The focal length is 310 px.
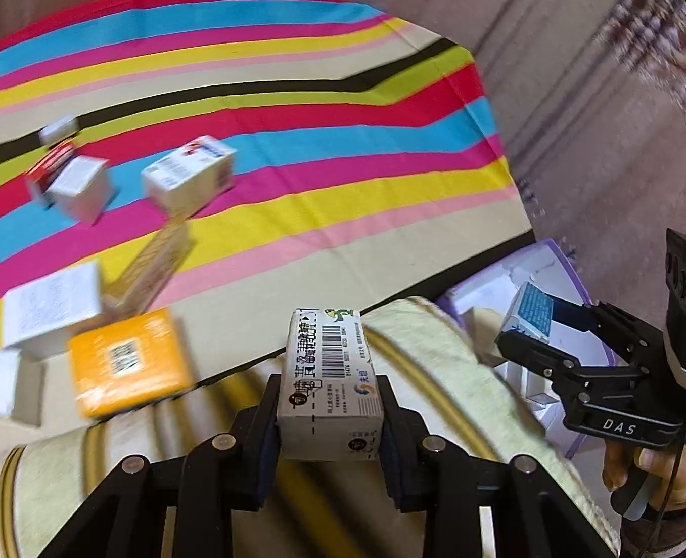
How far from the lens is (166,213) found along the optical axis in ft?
0.710

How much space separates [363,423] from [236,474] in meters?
0.040

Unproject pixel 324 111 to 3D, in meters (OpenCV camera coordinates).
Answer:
(-0.023, -0.232, 0.387)

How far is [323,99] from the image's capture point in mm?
410

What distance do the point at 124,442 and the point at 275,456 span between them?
0.088 meters

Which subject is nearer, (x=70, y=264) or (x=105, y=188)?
(x=70, y=264)

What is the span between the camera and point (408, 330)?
0.636ft

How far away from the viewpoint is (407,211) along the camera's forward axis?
1.059ft

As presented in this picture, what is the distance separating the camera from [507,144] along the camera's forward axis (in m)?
0.920

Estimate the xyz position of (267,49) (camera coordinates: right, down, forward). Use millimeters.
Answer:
(-125, -408, 427)

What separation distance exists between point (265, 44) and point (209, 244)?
1.454 feet

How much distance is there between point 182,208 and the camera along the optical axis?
0.213 metres

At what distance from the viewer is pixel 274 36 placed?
435 millimetres

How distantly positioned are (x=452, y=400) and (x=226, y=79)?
1.584 feet

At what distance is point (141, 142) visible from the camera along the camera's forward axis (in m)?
0.259

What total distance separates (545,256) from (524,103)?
64.6 centimetres

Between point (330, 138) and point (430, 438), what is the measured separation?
353 millimetres

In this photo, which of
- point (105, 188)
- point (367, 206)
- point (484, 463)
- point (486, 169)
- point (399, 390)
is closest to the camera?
point (484, 463)

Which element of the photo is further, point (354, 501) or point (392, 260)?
point (392, 260)

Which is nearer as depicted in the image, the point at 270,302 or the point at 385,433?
the point at 385,433

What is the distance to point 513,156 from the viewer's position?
932 millimetres

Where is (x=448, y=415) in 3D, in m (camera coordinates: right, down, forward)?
(0.054, 0.067, 0.139)

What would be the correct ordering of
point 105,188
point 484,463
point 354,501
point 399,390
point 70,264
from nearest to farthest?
point 484,463 → point 354,501 → point 399,390 → point 70,264 → point 105,188
